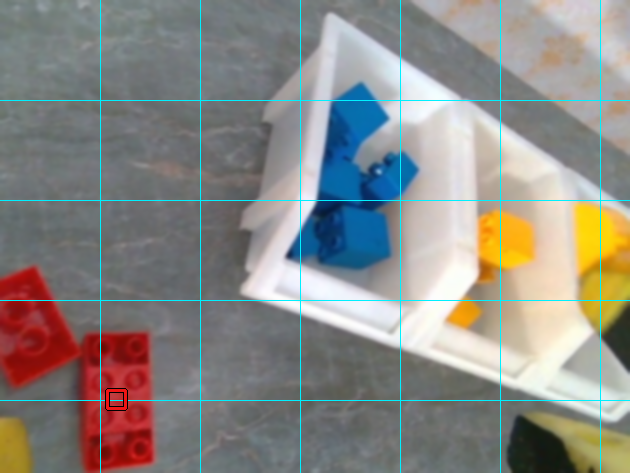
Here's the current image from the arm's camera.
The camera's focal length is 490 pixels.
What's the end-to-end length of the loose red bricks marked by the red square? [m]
My estimate is 0.063 metres.
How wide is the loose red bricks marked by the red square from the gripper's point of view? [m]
It measures about 0.033 metres.
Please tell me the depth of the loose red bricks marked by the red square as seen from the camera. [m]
It's roughly 0.233 metres from the lens.
